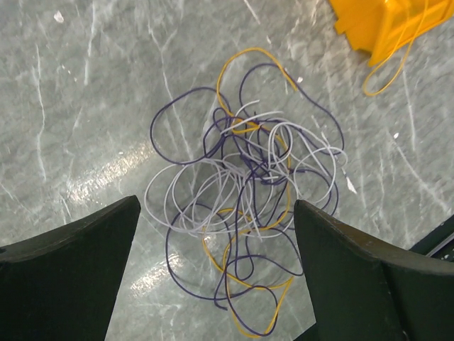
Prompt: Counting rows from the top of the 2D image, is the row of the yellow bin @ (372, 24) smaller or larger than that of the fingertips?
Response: Smaller.

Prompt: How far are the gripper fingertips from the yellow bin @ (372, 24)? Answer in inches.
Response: 10.3 inches.

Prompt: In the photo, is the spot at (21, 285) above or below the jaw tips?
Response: Below.

